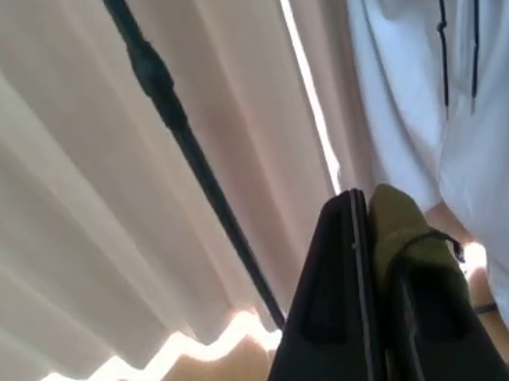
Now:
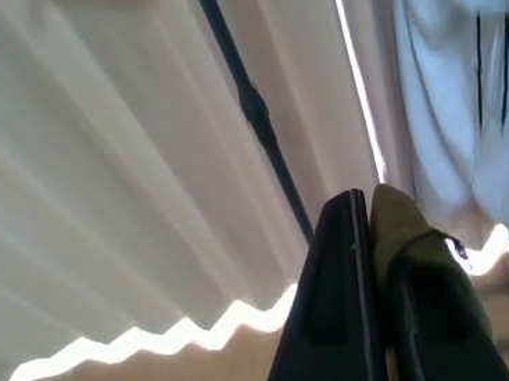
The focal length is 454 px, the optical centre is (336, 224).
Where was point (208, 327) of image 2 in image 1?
[142, 366]
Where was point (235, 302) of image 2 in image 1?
[174, 335]
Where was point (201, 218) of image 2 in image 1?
[119, 228]
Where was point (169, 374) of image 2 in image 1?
out of view
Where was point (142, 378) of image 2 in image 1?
out of view
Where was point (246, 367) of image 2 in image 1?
out of view
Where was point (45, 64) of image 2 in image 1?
out of view
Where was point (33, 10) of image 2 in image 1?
out of view
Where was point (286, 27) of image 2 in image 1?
out of view
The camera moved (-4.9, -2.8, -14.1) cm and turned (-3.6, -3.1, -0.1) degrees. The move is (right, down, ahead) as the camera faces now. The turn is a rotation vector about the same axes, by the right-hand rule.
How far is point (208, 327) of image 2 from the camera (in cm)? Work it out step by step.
Match in image 1: (142, 366)
Lens distortion: small
Corrected for the turn = (142, 366) rotated by (3.6, 3.1, 0.1) degrees = (173, 332)
Parallax in x = 173 - 208 = -35 px
Pixels from centre = 173 - 336 = -163 px
Depth = (focal length * move right - pixels from centre * move ahead) / parallax = (454 * (-4.9) - (-163) * (-14.1)) / (-35) = (-2224.6 - 2298.3) / (-35) = -4522.9 / (-35) = 129.2 cm
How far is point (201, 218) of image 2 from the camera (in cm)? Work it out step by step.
Match in image 1: (119, 228)
Lens distortion: small
Corrected for the turn = (119, 228) rotated by (3.6, 3.1, 0.1) degrees = (148, 199)
Parallax in x = 148 - 201 = -53 px
Pixels from centre = 148 - 336 = -188 px
Depth = (focal length * move right - pixels from centre * move ahead) / parallax = (454 * (-4.9) - (-188) * (-14.1)) / (-53) = (-2224.6 - 2650.8) / (-53) = -4875.4 / (-53) = 92.0 cm
